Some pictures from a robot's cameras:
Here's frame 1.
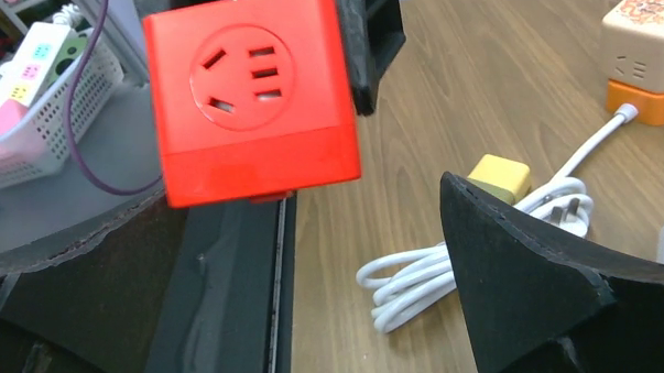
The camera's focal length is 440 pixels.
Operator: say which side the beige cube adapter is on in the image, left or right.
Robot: Right.
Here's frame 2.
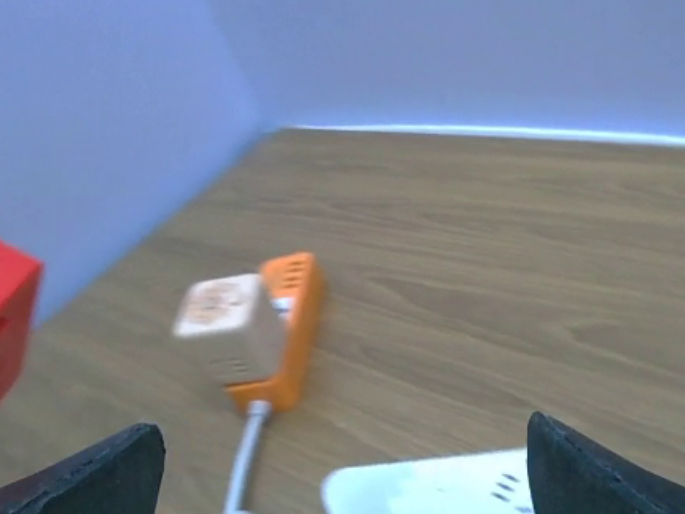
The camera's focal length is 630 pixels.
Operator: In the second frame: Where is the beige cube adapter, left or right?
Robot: Left.
